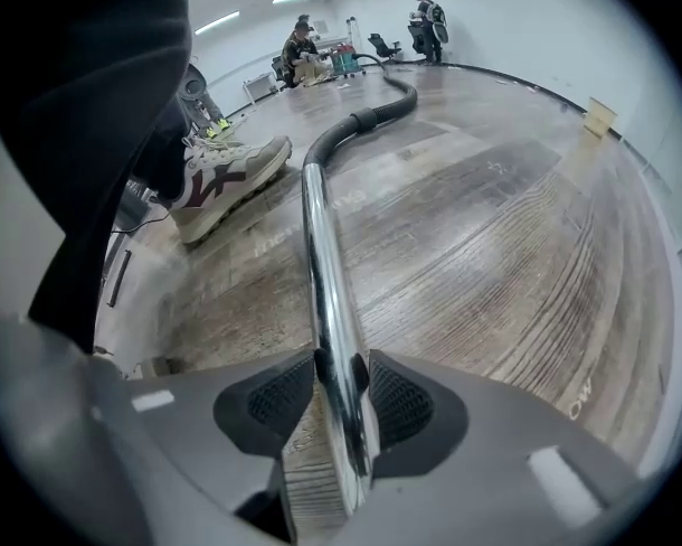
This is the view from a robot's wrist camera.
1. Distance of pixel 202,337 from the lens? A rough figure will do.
17 cm.
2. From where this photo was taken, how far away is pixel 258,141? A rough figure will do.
48 cm.
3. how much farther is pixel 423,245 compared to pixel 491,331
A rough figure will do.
5 cm.
